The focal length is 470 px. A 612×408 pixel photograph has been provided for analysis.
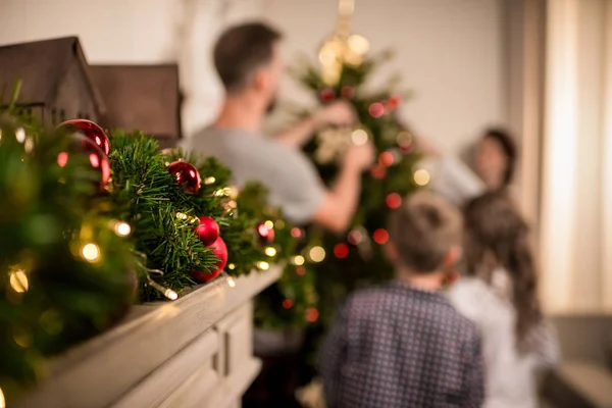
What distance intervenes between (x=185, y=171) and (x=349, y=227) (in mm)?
1627

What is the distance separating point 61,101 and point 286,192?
96 centimetres

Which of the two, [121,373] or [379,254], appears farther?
[379,254]

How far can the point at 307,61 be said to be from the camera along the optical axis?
10.7ft

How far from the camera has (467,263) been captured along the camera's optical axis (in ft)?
7.34

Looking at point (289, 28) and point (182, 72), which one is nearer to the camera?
point (182, 72)

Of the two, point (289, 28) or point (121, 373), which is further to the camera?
point (289, 28)

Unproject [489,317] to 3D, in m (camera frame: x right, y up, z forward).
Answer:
(0.74, -0.46, 1.90)

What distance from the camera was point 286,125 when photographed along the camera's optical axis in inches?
121

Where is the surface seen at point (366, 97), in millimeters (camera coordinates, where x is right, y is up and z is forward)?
(298, 524, 2301)

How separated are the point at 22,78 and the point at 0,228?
1.87 feet

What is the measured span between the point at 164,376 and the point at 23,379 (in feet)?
0.98

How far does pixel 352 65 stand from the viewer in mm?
2281

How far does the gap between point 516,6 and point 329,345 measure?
2.80 m

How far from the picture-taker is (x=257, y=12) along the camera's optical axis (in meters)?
3.39

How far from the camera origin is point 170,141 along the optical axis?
1065 mm

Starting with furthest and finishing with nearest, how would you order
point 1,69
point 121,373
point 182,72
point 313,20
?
point 313,20, point 182,72, point 1,69, point 121,373

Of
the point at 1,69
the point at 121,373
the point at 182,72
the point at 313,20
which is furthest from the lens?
the point at 313,20

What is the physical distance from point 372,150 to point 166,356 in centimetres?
184

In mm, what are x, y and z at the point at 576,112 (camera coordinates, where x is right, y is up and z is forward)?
(1737, 586, 3002)

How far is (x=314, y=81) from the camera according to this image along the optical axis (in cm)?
236

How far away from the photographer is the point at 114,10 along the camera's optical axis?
4.33 feet

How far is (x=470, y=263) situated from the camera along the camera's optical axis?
2.20 m
